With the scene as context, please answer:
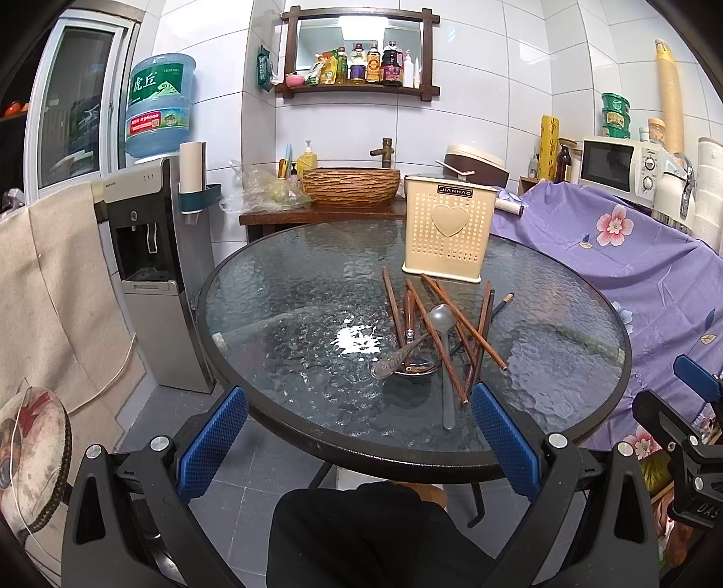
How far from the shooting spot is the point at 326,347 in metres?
0.281

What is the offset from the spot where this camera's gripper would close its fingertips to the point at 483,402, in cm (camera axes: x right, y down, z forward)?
(4.8, 0.4, -3.4)

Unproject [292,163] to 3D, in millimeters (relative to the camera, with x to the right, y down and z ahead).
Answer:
(-335, -684, 1191)

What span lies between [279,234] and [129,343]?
848 mm

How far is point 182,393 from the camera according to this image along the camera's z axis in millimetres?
1002

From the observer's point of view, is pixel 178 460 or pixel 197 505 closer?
pixel 178 460

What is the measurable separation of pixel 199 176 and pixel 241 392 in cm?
86.8

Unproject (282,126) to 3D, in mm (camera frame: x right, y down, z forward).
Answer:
(-386, -871, 1121)

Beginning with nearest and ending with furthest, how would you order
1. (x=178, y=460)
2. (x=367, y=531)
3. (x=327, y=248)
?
(x=178, y=460) < (x=367, y=531) < (x=327, y=248)

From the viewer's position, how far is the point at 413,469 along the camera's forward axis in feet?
0.533

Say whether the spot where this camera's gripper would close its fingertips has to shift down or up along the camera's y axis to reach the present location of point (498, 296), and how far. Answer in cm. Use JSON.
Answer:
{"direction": "up", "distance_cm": 4.8}

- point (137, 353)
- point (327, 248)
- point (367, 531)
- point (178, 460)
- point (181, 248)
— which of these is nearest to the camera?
point (178, 460)

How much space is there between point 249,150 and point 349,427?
1.074 meters

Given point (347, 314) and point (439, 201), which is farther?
point (439, 201)

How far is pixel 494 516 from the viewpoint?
0.599m

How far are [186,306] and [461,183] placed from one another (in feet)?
3.031

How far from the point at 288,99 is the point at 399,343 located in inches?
53.10

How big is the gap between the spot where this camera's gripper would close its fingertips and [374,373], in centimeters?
8.6

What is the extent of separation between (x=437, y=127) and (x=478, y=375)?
1305 millimetres

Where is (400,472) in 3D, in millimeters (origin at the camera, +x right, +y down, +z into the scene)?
(27, 117, 165)

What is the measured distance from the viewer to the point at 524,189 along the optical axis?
1.198 metres

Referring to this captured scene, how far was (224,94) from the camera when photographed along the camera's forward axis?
28.02 inches

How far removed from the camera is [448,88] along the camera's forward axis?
100.6cm

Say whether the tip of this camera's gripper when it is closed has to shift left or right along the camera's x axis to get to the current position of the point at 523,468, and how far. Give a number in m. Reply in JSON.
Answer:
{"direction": "right", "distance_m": 0.048}

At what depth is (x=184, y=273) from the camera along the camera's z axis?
32.07 inches

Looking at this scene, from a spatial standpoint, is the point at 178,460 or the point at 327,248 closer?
the point at 178,460

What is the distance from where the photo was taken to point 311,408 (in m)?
0.211
